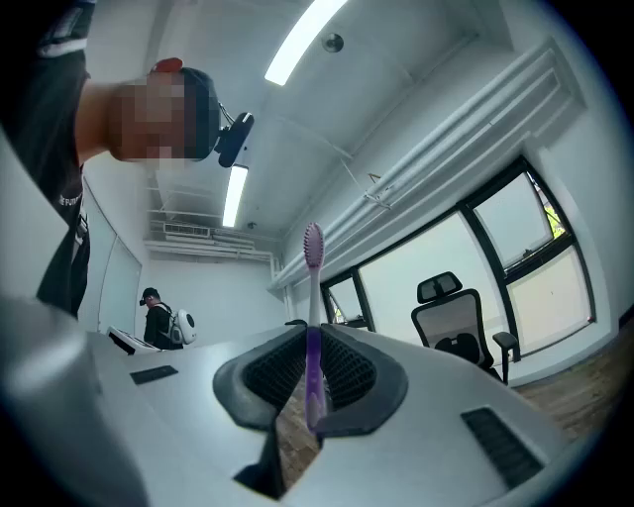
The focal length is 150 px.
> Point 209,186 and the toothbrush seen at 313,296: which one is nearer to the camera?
the toothbrush seen at 313,296
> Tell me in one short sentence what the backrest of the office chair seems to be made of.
It seems to be made of dark mesh stretched over a black plastic frame.
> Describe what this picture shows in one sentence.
A fisheye view from a gripper shows its black jaws holding a purple toothbrush upright in a white room, with a person with a blurred face leaning in at the left, another person wearing a white backpack behind, and an office chair by the windows.
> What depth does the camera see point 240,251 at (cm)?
approx. 306 centimeters
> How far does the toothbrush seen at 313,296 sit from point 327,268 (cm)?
approx. 246 centimeters
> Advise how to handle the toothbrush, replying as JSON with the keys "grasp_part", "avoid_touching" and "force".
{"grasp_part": "handle", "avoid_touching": "bristles", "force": "gentle but firm"}
